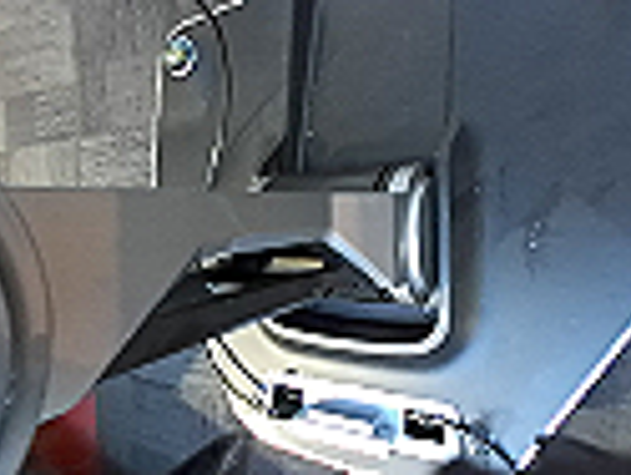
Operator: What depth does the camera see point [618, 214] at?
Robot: The camera is 38.2 cm from point [618, 214].
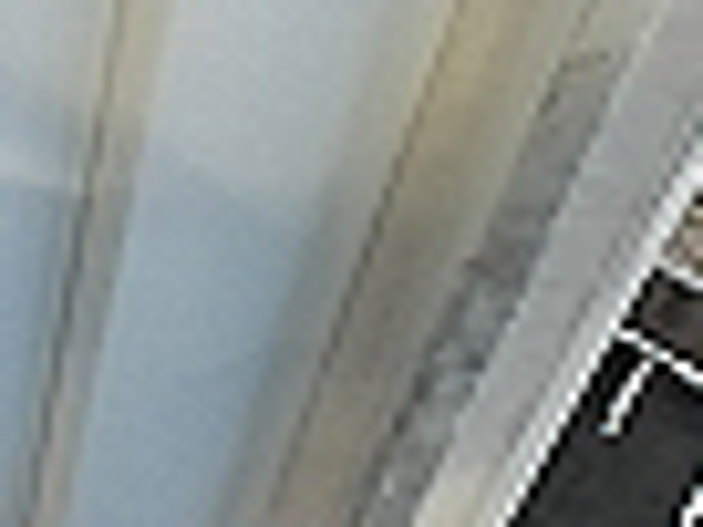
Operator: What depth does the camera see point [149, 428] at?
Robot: The camera is 14.4 cm from point [149, 428].
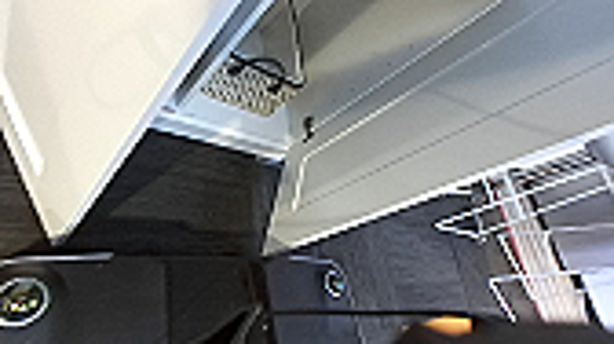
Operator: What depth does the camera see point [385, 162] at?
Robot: The camera is 70.1 cm from point [385, 162].
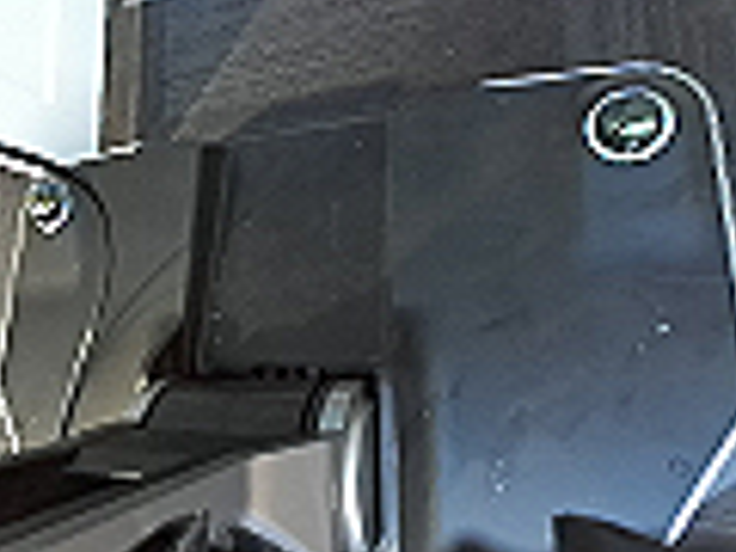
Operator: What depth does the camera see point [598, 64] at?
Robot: The camera is 69.7 cm from point [598, 64].
